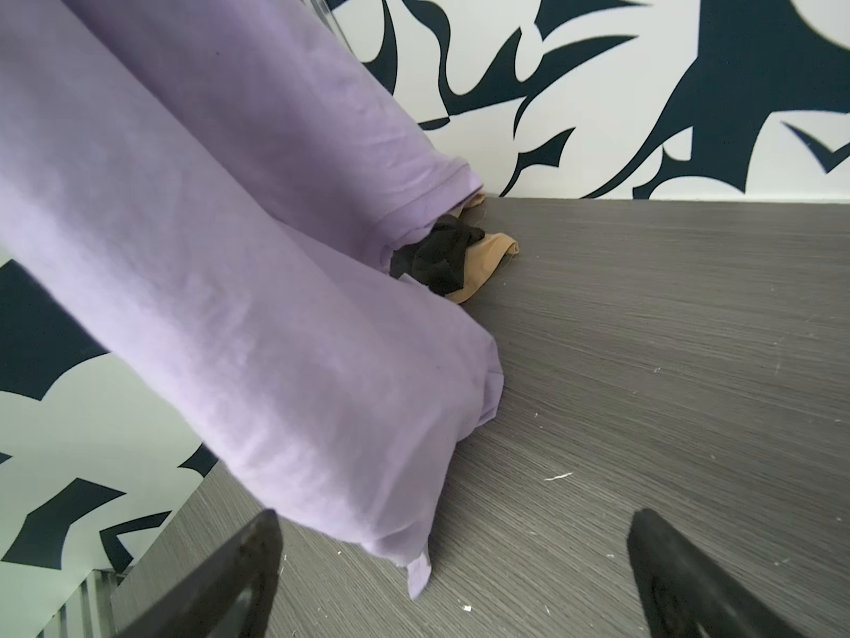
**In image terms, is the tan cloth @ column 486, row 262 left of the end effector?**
no

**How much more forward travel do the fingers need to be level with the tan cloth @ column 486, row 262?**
Looks like 37.7 centimetres.

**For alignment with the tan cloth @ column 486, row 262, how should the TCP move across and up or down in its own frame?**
Go 3.7 centimetres right and 5.5 centimetres down.

